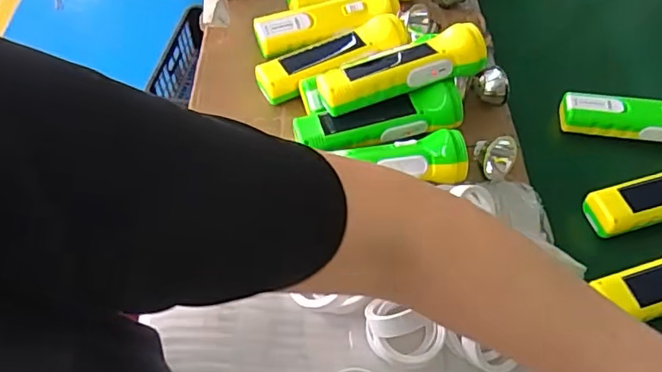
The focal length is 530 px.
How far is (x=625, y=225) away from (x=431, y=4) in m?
0.345

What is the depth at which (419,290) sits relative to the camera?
302 millimetres

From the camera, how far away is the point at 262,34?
0.561m

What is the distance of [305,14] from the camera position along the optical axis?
56.4cm

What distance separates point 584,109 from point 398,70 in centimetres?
20.0

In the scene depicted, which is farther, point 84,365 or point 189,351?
point 189,351

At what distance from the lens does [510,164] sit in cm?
49.7

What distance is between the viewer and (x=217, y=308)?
1.366 ft

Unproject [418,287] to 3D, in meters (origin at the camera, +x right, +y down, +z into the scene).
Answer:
(0.051, 0.058, 0.299)

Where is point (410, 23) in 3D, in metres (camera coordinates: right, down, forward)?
(0.087, -0.175, 0.563)

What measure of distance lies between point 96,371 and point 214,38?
44.8cm

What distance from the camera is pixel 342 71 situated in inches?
19.37

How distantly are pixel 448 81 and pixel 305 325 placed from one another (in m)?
0.266

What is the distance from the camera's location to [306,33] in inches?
22.31

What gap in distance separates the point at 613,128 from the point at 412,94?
0.207m

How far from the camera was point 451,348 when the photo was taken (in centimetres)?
39.1

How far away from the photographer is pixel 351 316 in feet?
1.388

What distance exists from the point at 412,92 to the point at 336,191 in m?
0.268

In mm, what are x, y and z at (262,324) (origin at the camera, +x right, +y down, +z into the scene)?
(-50, 106, 414)
